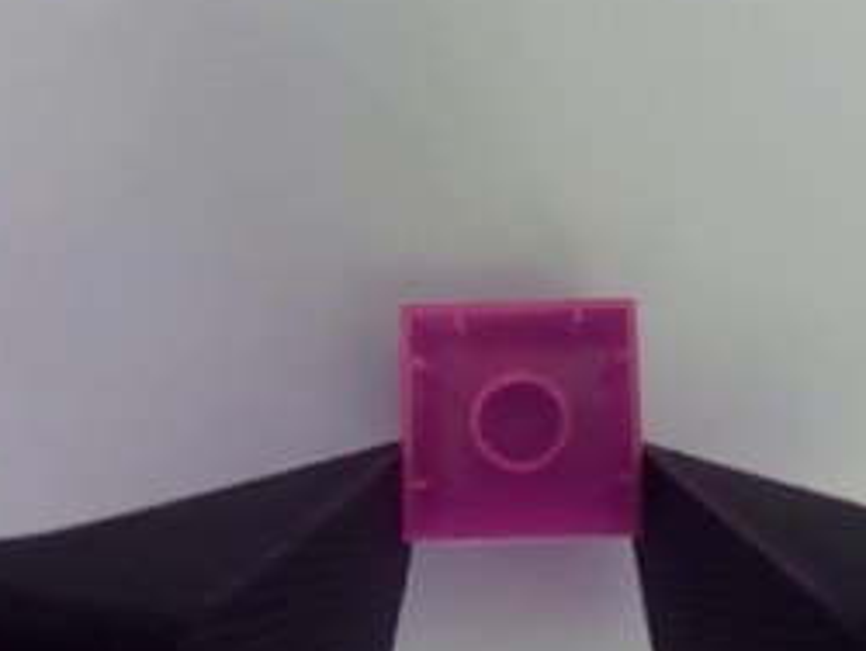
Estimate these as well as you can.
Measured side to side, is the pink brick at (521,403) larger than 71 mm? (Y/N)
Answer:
N
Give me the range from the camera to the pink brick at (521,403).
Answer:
10.0 cm
